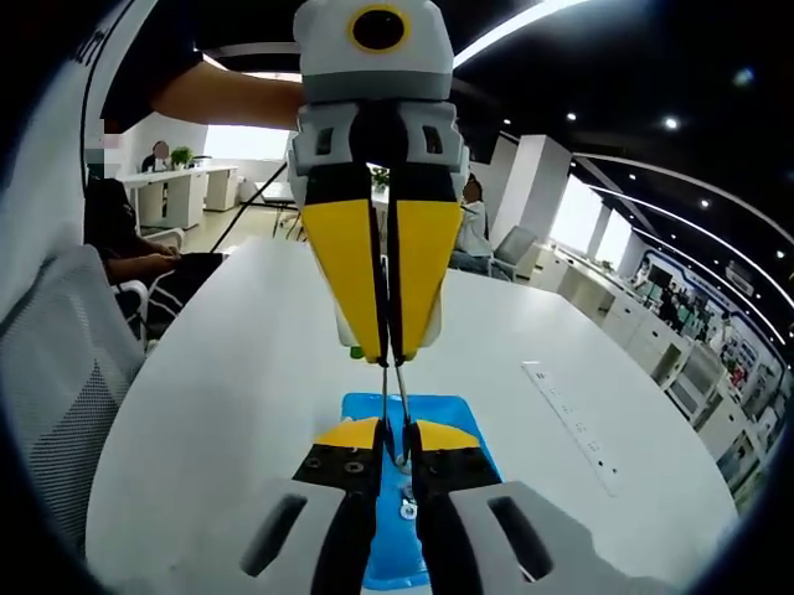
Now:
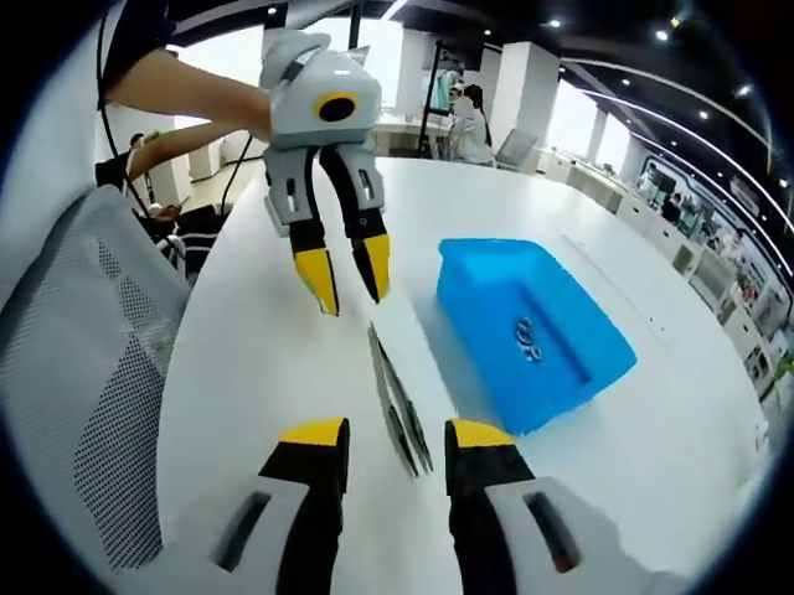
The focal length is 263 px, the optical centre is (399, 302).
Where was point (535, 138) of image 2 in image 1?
[535, 236]
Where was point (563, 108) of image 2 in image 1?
[569, 204]
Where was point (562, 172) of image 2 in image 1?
[559, 270]
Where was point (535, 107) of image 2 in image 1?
[542, 202]
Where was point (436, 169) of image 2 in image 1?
hidden
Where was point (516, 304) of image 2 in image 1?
hidden
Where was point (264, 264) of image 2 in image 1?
[205, 361]
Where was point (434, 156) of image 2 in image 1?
hidden
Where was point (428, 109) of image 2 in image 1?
hidden
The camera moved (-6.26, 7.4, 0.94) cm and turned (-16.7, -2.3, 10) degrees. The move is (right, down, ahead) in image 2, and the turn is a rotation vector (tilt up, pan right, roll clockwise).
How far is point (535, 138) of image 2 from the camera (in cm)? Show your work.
Same point in image 1: (535, 236)
Lens distortion: too large to triangulate
Estimated depth ≈ 168.4 cm
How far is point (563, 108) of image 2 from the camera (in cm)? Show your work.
Same point in image 1: (569, 204)
Lens distortion: too large to triangulate
Estimated depth ≈ 309.9 cm
